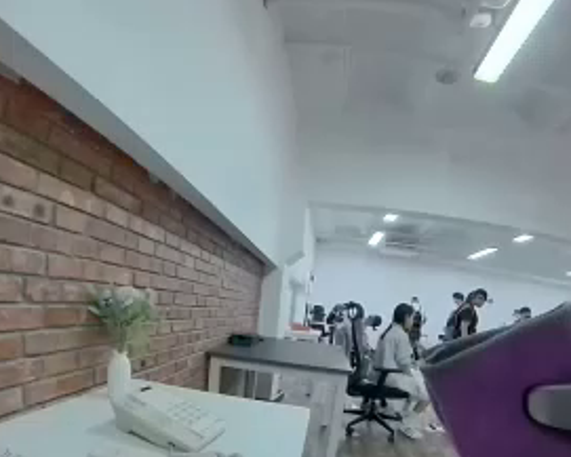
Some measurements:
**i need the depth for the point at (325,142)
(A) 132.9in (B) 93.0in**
A

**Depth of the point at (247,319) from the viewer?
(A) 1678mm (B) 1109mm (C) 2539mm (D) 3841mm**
C

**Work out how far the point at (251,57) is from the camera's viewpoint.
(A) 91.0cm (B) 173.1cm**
B

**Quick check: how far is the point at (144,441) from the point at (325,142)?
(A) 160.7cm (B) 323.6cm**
B

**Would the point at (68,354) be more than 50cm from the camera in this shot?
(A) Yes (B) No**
A

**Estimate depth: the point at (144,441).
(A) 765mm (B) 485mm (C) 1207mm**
B

